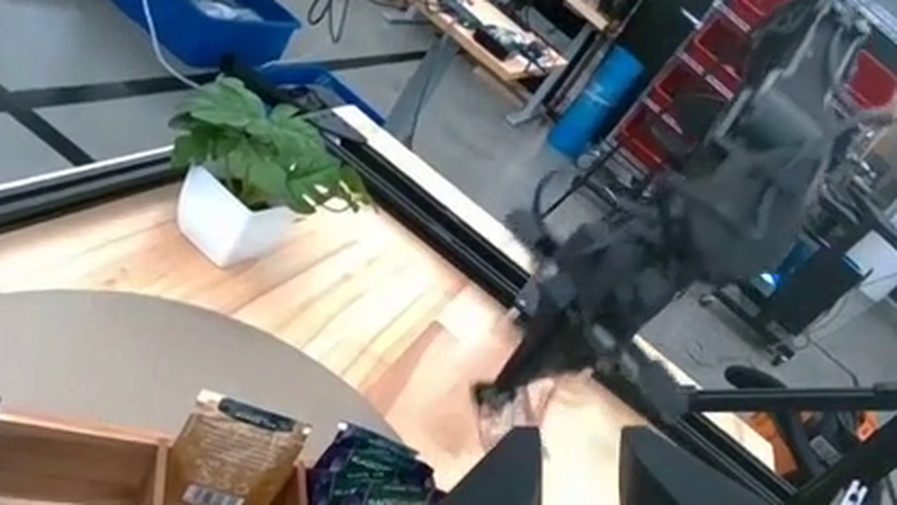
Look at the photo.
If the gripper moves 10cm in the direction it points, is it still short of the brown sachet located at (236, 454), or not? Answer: yes
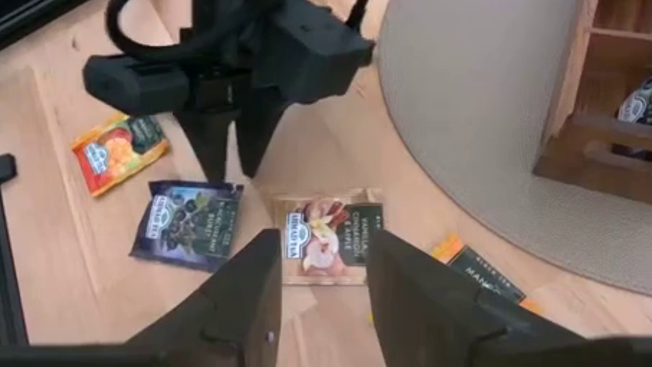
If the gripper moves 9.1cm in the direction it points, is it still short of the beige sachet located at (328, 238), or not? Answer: yes
